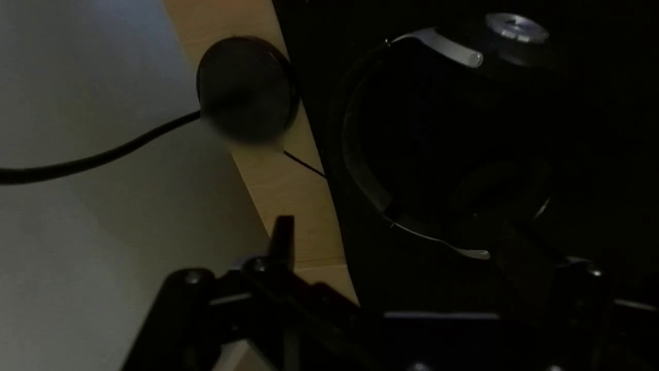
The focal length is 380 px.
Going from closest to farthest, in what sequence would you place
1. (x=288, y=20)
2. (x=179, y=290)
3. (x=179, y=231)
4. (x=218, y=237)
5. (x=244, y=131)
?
(x=179, y=290) < (x=288, y=20) < (x=244, y=131) < (x=179, y=231) < (x=218, y=237)

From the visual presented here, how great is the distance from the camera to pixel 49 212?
581mm

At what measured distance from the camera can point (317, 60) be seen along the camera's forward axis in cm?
38.4

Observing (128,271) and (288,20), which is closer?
(288,20)

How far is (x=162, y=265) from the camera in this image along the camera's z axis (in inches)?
28.43

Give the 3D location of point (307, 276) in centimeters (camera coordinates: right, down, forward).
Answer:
(-3.1, 12.4, 52.3)

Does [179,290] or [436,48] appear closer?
[179,290]

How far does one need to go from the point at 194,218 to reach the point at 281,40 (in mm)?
518

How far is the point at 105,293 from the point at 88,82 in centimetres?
36.1

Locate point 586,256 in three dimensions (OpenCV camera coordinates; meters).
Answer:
(0.261, 0.070, 0.384)

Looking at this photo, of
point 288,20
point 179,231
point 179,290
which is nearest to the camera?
point 179,290

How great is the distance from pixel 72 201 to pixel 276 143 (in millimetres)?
394

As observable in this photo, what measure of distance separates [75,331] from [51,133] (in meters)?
0.313

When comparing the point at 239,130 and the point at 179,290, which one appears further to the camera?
the point at 239,130

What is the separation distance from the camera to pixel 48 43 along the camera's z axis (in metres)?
0.605

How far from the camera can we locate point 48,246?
576 millimetres

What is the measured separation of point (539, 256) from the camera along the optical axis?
131 millimetres

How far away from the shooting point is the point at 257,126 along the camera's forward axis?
1.398 feet

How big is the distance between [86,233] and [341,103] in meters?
0.499

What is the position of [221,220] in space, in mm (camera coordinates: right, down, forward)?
(-244, 74, 857)

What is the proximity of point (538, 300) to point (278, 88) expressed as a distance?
328 millimetres

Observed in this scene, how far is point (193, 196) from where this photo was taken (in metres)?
0.802

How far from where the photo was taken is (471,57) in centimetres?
25.5
